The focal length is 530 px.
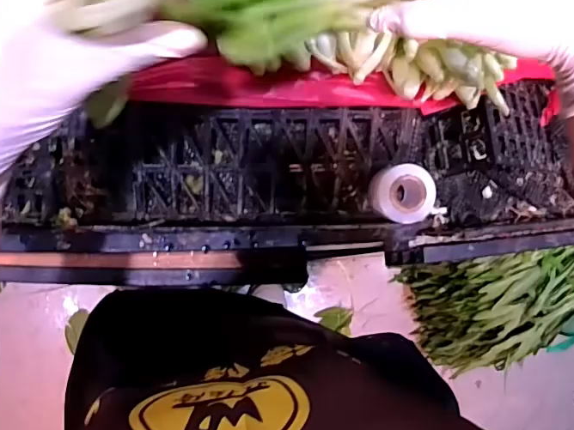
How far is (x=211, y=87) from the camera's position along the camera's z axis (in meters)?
0.476

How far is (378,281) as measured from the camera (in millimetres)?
1359

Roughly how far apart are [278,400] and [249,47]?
199 millimetres

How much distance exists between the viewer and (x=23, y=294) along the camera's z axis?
1.168 m

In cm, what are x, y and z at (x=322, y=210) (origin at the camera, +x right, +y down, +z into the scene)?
(3.9, -0.5, 58.0)

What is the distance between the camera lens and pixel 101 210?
528 millimetres

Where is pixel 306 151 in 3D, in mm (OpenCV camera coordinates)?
(21, -66, 544)

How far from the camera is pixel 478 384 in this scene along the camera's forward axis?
140.6cm

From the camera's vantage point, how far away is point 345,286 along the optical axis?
1.347m

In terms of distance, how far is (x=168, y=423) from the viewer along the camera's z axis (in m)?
0.239

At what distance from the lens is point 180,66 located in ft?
1.529

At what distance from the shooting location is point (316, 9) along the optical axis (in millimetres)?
282

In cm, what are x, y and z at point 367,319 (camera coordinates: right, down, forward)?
(20.8, 27.8, 136.3)
